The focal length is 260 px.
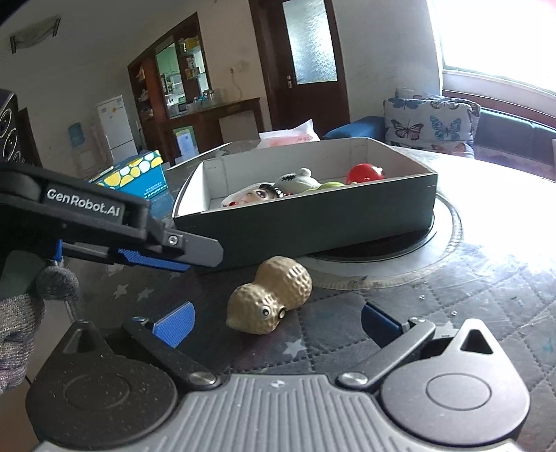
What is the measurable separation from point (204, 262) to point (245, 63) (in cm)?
281.8

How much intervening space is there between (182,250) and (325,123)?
8.111 feet

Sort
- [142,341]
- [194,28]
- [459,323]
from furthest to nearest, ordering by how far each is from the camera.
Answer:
[194,28]
[459,323]
[142,341]

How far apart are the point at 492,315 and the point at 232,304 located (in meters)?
0.21

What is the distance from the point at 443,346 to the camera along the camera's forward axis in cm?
7.1

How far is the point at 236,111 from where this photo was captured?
2301mm

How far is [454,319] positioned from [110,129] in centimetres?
457.6

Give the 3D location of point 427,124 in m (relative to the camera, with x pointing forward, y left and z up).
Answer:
(1.278, -0.926, 0.716)

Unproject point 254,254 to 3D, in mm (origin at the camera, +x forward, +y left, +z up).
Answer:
(259, 22, -14)

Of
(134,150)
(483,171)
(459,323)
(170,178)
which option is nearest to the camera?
(459,323)

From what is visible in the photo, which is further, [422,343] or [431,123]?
[431,123]

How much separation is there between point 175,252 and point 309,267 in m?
0.15

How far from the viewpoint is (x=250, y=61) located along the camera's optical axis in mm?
2194

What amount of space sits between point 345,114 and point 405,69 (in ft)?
2.20

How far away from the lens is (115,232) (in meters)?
0.10

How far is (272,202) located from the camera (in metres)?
0.23

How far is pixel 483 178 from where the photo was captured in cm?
36.6

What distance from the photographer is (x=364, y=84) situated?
1.71 m

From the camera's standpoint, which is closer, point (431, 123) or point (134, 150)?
point (431, 123)

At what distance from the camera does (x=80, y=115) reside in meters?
3.06

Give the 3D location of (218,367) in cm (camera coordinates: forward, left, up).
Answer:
(17.3, 4.3, -9.4)

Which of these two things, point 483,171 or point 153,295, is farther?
point 483,171

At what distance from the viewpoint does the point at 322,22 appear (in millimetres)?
1816
